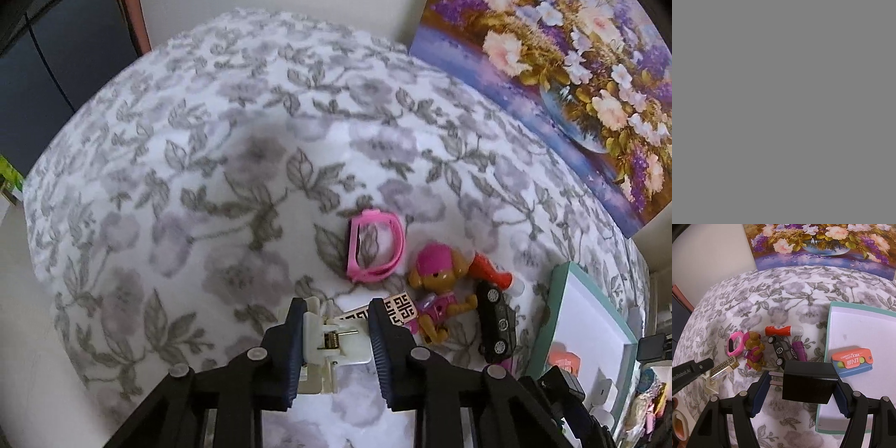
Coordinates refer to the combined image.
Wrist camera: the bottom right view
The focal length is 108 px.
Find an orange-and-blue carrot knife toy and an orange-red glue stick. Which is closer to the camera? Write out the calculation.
Orange-and-blue carrot knife toy: pixel (852, 360), depth ≈ 15.2 cm
Orange-red glue stick: pixel (784, 330), depth ≈ 20.2 cm
Depths: 15.2 < 20.2
Closer to the camera: orange-and-blue carrot knife toy
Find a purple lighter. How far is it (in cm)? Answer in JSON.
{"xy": [799, 351], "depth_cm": 19.1}
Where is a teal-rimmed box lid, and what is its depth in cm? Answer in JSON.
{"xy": [827, 332], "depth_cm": 17.5}
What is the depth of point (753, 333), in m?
0.193
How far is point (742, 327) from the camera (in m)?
0.253
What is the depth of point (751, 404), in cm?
6.6
